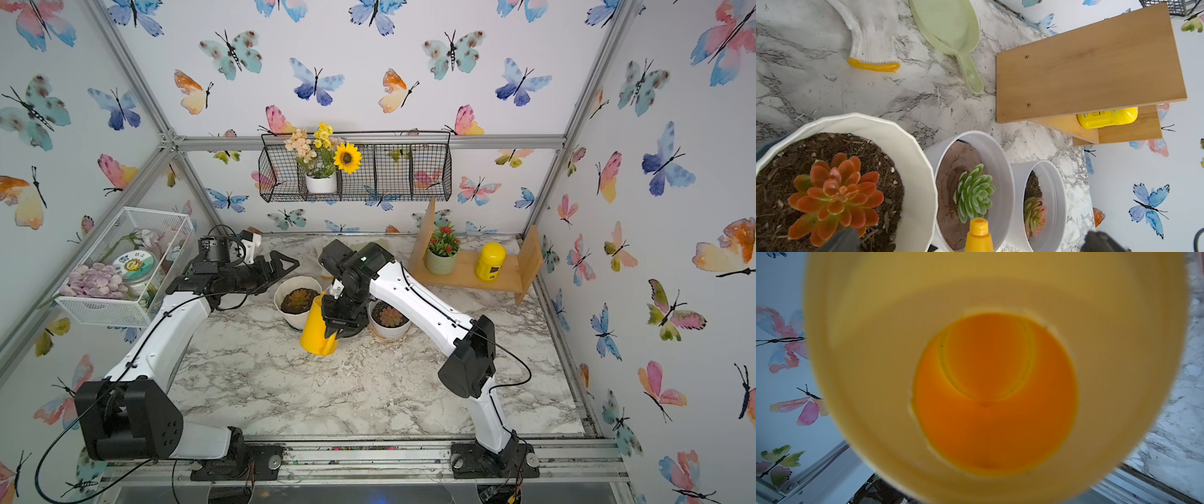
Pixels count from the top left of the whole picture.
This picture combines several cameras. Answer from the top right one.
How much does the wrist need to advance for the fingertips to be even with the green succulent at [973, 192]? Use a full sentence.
Along where the gripper points, the separation between its tips and the green succulent at [973, 192] is 137 millimetres.

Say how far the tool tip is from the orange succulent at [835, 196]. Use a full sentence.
The gap between the jaw tips and the orange succulent at [835, 196] is about 130 millimetres.

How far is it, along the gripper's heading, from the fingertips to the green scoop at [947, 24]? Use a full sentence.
Moving straight along its axis, the tool tip reaches the level of the green scoop at [947, 24] after 399 millimetres.

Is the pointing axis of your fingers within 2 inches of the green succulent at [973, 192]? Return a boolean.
False

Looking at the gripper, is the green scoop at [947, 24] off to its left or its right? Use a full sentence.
With the gripper as reference, the green scoop at [947, 24] sits to the left.

